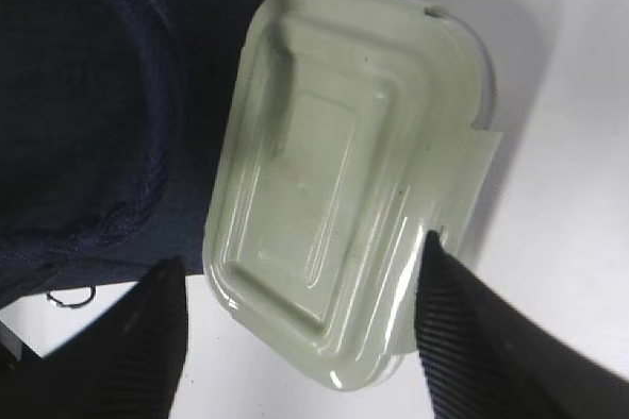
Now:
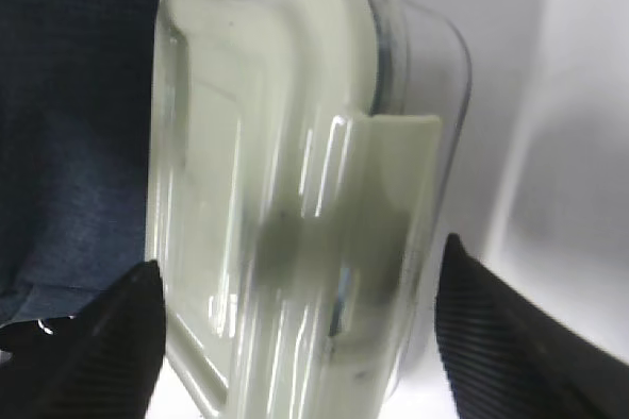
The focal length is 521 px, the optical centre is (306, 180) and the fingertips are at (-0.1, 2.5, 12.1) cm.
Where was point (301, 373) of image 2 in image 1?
[399, 297]
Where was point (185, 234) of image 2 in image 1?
[272, 208]
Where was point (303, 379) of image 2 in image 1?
[399, 301]
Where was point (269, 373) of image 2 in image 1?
[374, 301]
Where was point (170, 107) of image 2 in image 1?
[267, 110]
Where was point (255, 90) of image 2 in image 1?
[381, 107]
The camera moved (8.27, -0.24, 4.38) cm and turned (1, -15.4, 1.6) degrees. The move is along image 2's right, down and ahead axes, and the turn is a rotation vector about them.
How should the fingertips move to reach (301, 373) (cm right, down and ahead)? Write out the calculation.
In image 1: (399, 297)
Lens distortion: small
Corrected for the turn = (399, 297) rotated by (-1, 15.4, -1.6) degrees = (559, 313)
Disparity in x = 559 - 301 = 258 px
Pixels from centre = 559 - 306 = 253 px
Depth = (focal length * move right - pixels from centre * move ahead) / disparity = (521 * 8.27 - 253 * 4.38) / 258 = (4308.67 - 1108.14) / 258 = 3200.53 / 258 = 12.4 cm
Right of the camera = (x - centre x) * depth / focal length = (301 - 306) * 12.4 / 521 = -0.1 cm
Down from the camera = (y - centre y) * depth / focal length = (373 - 180) * 12.4 / 521 = 4.6 cm
Offset = (right, down, depth) - fingertips = (-0.1, 4.6, 12.4) - (-0.1, 2.5, 12.1) = (0.0, 2.1, 0.3) cm
Is that point where the fingertips would close? no
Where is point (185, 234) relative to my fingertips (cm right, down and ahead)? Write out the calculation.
In image 1: (272, 208)
Lens distortion: small
Corrected for the turn = (272, 208) rotated by (-1, 15.4, -1.6) degrees = (415, 217)
Disparity in x = 415 - 185 = 230 px
Pixels from centre = 415 - 306 = 109 px
Depth = (focal length * move right - pixels from centre * move ahead) / disparity = (521 * 8.27 - 109 * 4.38) / 230 = (4308.67 - 477.42) / 230 = 3831.25 / 230 = 16.7 cm
Right of the camera = (x - centre x) * depth / focal length = (185 - 306) * 16.7 / 521 = -3.9 cm
Down from the camera = (y - centre y) * depth / focal length = (234 - 180) * 16.7 / 521 = 1.7 cm
Offset = (right, down, depth) - fingertips = (-3.9, 1.7, 16.7) - (-0.1, 2.5, 12.1) = (-3.8, -0.8, 4.6) cm
Is that point where the fingertips would close? no
